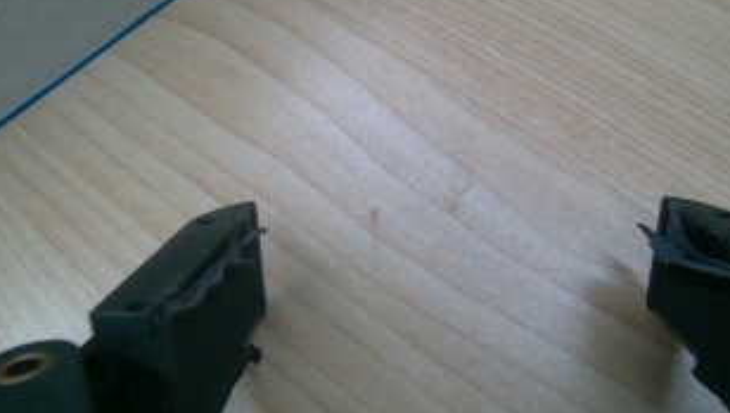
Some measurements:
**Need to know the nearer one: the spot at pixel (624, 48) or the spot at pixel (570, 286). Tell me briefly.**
the spot at pixel (570, 286)

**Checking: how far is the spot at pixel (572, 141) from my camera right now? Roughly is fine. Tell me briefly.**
Somewhere near 12 cm.

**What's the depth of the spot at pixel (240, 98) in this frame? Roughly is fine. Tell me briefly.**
I'd say 13 cm.

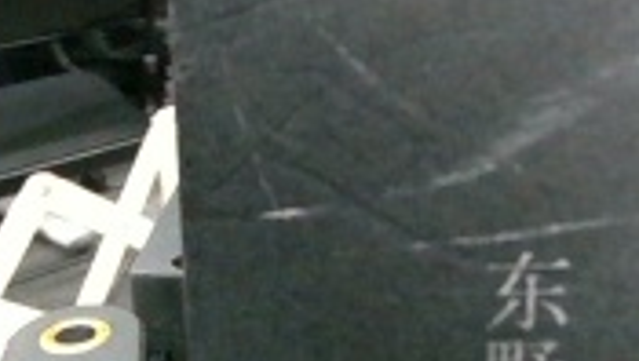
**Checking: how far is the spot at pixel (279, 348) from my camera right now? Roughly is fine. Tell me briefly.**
Somewhere near 6 cm.

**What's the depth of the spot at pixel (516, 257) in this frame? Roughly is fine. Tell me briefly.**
I'd say 6 cm.

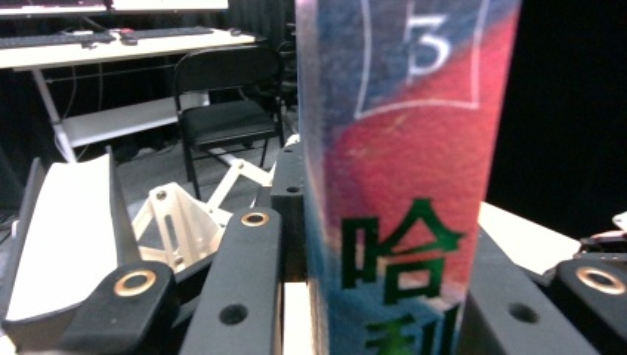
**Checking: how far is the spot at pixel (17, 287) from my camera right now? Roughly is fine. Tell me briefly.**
Somewhere near 13 cm.

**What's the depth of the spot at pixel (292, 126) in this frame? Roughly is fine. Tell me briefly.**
I'd say 214 cm.

